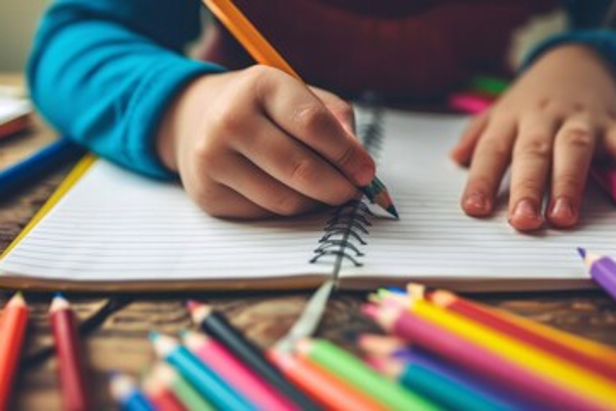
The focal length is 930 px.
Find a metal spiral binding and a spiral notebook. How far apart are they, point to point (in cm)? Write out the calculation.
Metal spiral binding: at (353, 211), depth ≈ 40.4 cm
Spiral notebook: at (313, 247), depth ≈ 38.0 cm
Gap in the image plane ≈ 2.2 cm
Depth gap = 40.4 - 38.0 = 2.4 cm
Straight-line distance = √(gap in the image plane² + depth gap²) = √(2.2² + 2.4²) = 3.3 cm
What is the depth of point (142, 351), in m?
0.327
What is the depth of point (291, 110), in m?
0.381
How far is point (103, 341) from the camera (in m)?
0.333
